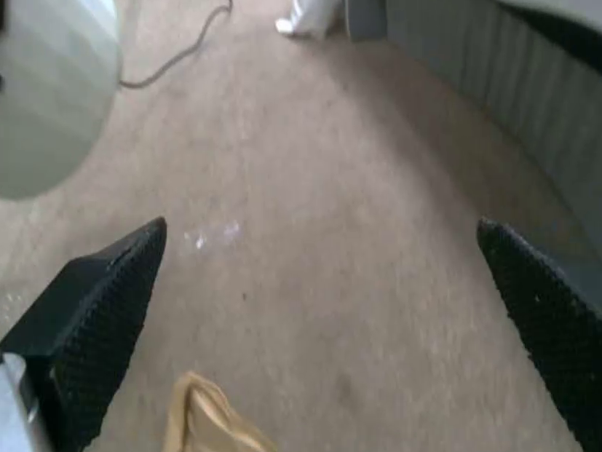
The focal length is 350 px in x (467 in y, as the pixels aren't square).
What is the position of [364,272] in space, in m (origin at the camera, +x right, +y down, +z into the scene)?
(0.085, 0.047, 0.478)

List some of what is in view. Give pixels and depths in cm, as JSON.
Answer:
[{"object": "paper bag", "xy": [204, 418], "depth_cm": 32.5}]

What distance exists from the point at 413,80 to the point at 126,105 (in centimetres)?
63.7

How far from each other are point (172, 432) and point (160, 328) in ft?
0.417

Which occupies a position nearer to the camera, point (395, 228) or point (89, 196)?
point (395, 228)

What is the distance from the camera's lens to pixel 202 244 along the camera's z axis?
20.85 inches

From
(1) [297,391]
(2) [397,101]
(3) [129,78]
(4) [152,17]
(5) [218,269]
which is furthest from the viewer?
(4) [152,17]

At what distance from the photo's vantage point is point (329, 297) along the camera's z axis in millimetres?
461

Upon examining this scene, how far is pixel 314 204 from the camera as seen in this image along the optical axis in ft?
1.822

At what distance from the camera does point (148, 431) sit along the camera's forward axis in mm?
385

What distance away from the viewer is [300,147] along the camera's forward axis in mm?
639

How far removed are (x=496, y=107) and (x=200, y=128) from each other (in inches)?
21.53

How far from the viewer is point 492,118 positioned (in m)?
0.604

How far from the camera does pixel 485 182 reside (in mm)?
549

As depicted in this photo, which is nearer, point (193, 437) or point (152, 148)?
point (193, 437)

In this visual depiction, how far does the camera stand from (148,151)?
0.695 meters

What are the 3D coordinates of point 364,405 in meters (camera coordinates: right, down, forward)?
(0.069, 0.145, 0.384)

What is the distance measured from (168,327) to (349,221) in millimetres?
276
